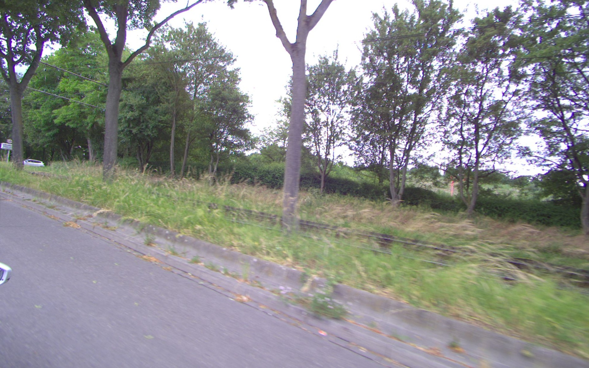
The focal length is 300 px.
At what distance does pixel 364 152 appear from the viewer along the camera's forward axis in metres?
20.0

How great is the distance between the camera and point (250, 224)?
22.1ft

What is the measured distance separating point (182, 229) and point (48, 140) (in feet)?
142

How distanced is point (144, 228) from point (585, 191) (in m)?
18.1

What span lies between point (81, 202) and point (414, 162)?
1701 cm

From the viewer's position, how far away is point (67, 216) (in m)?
8.05

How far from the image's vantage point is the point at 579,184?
14.0m

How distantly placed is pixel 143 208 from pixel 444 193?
20.8 meters

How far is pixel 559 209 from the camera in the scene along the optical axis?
16.0 metres

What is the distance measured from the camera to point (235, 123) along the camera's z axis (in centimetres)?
2551

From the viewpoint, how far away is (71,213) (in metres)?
8.37

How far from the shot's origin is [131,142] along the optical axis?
1084 inches

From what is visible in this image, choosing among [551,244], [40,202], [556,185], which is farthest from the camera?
[556,185]

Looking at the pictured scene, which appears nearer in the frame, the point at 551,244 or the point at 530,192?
the point at 551,244

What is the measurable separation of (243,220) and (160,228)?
1751 mm

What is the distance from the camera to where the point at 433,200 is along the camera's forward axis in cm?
1949

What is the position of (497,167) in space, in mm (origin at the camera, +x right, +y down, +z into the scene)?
(13382, -1581, 20116)

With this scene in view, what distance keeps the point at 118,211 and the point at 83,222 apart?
91 centimetres

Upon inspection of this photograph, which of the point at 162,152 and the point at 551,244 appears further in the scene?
the point at 162,152

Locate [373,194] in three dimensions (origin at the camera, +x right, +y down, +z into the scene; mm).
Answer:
(5456, 150, 21261)

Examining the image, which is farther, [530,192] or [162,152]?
[162,152]

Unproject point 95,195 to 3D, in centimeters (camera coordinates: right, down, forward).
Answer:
(-585, 9, 885)

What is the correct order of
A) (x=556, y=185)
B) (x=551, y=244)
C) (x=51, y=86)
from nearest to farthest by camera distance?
(x=551, y=244) → (x=556, y=185) → (x=51, y=86)
